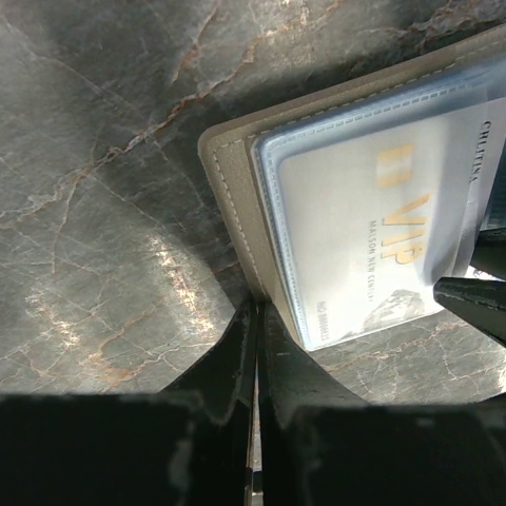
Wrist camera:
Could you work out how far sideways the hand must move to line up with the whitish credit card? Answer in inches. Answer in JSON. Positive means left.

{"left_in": -1.2}

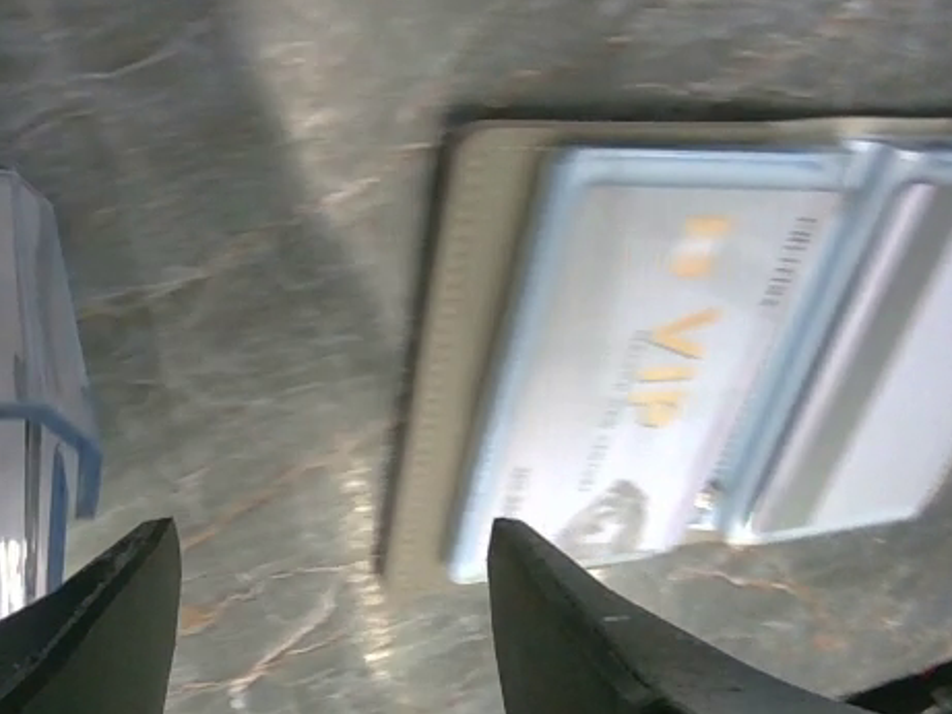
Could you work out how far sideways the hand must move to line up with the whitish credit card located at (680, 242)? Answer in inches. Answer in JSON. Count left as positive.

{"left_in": -2.4}

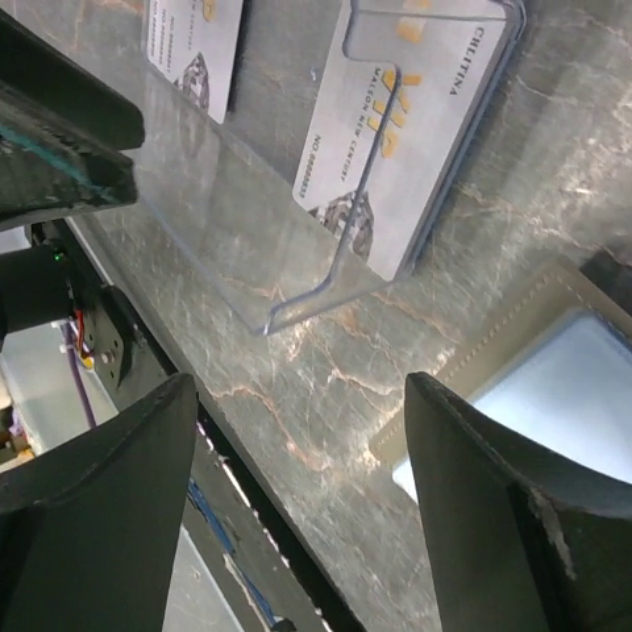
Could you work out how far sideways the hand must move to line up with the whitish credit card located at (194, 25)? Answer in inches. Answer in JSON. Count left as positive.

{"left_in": 1.8}

